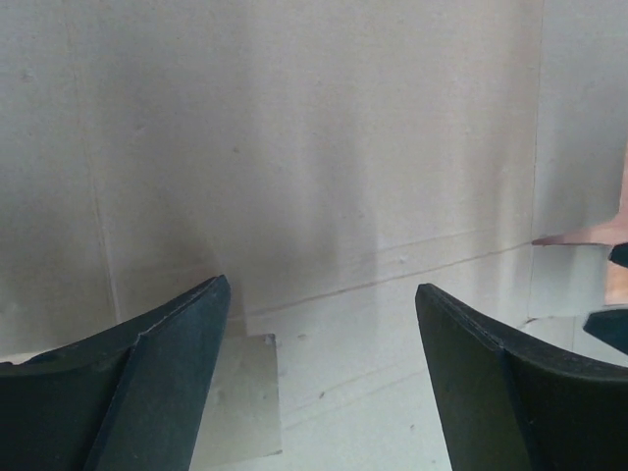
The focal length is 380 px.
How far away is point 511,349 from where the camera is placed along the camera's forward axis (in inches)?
3.20

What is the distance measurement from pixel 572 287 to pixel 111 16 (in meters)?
0.340

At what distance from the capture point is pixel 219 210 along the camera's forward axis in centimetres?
14.9

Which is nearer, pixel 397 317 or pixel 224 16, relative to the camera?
pixel 224 16

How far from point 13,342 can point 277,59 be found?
0.136 m

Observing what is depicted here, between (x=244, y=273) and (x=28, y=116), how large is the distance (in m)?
0.088

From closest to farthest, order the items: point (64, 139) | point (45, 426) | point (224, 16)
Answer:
point (45, 426)
point (64, 139)
point (224, 16)

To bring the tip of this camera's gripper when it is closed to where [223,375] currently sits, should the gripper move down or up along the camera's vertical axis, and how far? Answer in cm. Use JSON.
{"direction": "down", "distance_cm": 3.8}

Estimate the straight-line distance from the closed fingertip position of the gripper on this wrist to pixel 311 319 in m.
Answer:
0.034

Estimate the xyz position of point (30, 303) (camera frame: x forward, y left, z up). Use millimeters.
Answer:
(121, 93, -21)

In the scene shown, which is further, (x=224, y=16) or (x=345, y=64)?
(x=345, y=64)

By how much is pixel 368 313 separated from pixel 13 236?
14.8cm

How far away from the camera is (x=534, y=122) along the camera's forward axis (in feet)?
0.822

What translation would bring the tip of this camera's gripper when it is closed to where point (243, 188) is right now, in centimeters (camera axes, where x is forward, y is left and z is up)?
(0.4, 3.0, 3.9)

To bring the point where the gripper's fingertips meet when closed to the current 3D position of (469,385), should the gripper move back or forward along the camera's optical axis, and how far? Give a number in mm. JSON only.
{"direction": "back", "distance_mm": 56}

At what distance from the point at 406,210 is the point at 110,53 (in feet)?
0.474

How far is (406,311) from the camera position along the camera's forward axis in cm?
21.0

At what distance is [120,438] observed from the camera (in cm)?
7.5

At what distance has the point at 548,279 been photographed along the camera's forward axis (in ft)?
0.934

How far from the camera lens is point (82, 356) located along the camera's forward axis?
72mm

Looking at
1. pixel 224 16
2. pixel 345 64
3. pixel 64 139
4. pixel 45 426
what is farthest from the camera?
pixel 345 64

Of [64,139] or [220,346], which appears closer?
[64,139]

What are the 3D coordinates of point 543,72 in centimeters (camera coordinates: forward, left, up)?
(24.9, -14.6, 11.0)

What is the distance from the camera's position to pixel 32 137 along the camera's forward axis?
116mm

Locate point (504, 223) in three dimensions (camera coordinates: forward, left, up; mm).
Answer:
(247, -120, 10)

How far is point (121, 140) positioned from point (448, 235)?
17.1 centimetres

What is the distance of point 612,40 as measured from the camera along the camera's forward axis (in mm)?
286
